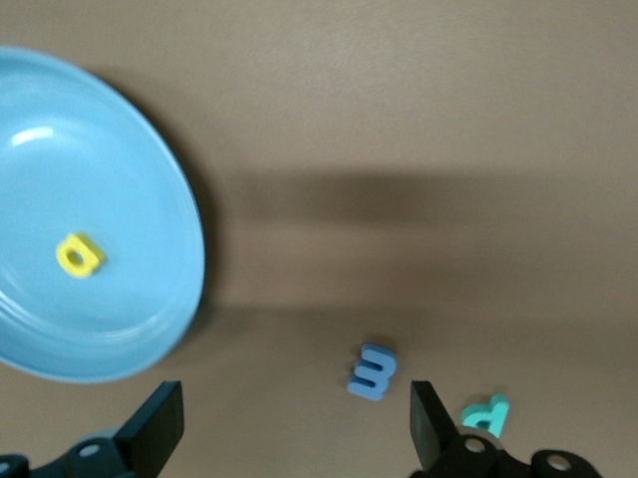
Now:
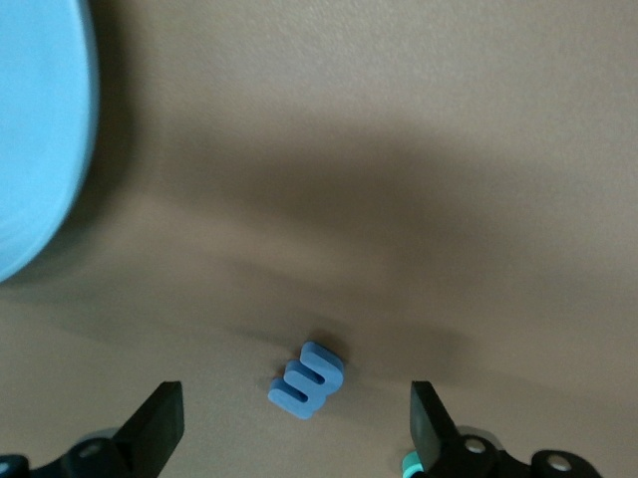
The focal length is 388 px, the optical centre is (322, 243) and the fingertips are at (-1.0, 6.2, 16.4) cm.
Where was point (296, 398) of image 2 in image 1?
[367, 385]
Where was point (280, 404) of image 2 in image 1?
[358, 393]
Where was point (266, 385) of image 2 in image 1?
[345, 383]
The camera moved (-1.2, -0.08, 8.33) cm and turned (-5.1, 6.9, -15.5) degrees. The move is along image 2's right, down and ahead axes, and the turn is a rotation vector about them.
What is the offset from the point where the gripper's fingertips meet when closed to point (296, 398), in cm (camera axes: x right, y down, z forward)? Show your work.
Same point in image 1: (367, 385)
Lens distortion: small
Corrected for the turn = (367, 385) rotated by (5.1, -6.9, 15.5) degrees = (286, 348)
Parallax in y = 348 - 398 = -50 px
Pixels from centre = 348 - 243 = 105 px
Depth = (focal length · move down - pixels from centre · move ahead) / parallax = (388 · (-0.08) - 105 · 8.33) / (-50) = (-31.04 - 874.65) / (-50) = -905.69 / (-50) = 18.1 cm
Right of the camera = (x - centre x) · depth / focal length = (296 - 322) · 18.1 / 388 = -1.2 cm
Down from the camera = (y - centre y) · depth / focal length = (398 - 243) · 18.1 / 388 = 7.2 cm
From the fingertips = (right, down, depth) - fingertips = (-1.2, 7.2, 18.1) - (-1.0, 6.2, 16.4) = (-0.2, 1.0, 1.7) cm
Would closing now pinch that exact spot? no
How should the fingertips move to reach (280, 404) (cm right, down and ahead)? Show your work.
Same point in image 1: (358, 393)
Lens distortion: small
Corrected for the turn = (358, 393) rotated by (5.1, -6.9, 15.5) degrees = (276, 353)
Parallax in y = 353 - 404 = -51 px
Pixels from centre = 353 - 243 = 110 px
Depth = (focal length · move down - pixels from centre · move ahead) / parallax = (388 · (-0.08) - 110 · 8.33) / (-51) = (-31.04 - 916.3) / (-51) = -947.34 / (-51) = 18.6 cm
Right of the camera = (x - centre x) · depth / focal length = (280 - 322) · 18.6 / 388 = -2.0 cm
Down from the camera = (y - centre y) · depth / focal length = (404 - 243) · 18.6 / 388 = 7.7 cm
From the fingertips = (right, down, depth) - fingertips = (-2.0, 7.7, 18.6) - (-1.0, 6.2, 16.4) = (-1.0, 1.5, 2.2) cm
Would closing now pinch that exact spot? no
